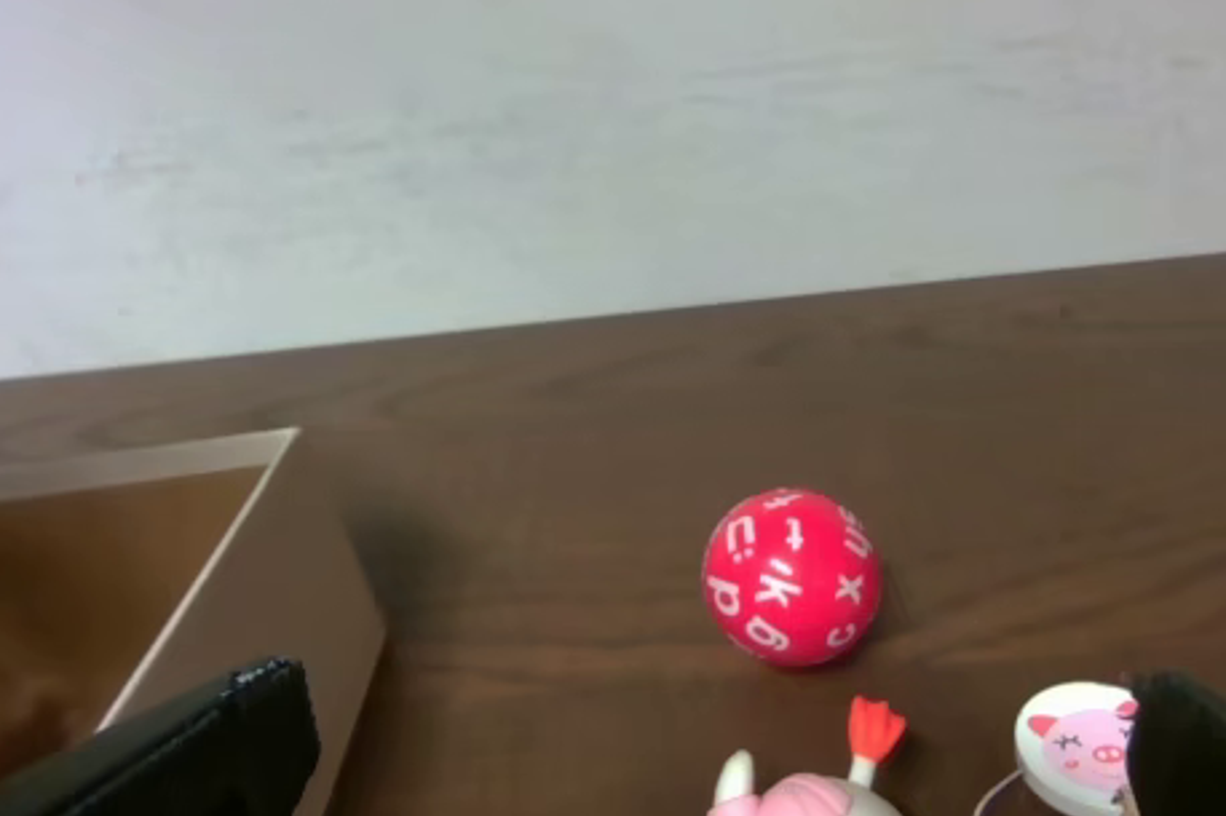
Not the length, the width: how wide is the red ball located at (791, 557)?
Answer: About 5.9 cm
